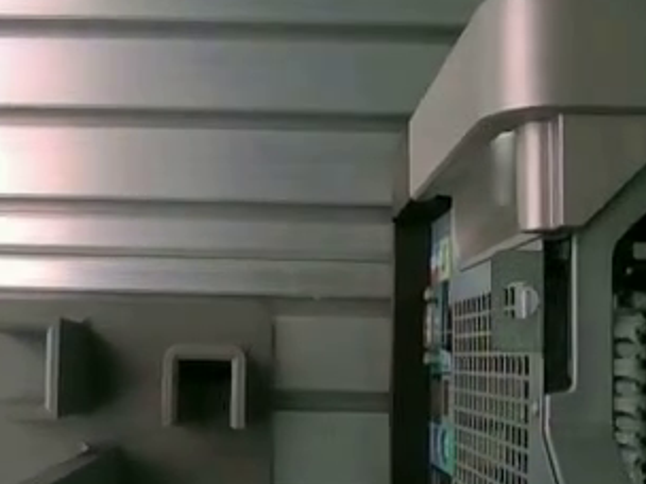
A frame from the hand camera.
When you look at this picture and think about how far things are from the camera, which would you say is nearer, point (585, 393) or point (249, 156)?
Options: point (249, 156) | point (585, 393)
point (585, 393)
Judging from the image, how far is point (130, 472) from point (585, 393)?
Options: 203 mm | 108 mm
203 mm
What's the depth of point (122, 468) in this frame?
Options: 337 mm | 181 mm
337 mm
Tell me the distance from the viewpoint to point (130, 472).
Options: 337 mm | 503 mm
337 mm
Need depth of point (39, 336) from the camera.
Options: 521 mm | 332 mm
332 mm
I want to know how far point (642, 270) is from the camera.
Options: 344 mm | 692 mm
344 mm
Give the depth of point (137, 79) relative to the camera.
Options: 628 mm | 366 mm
366 mm
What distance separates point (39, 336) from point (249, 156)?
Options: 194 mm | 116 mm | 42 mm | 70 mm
116 mm
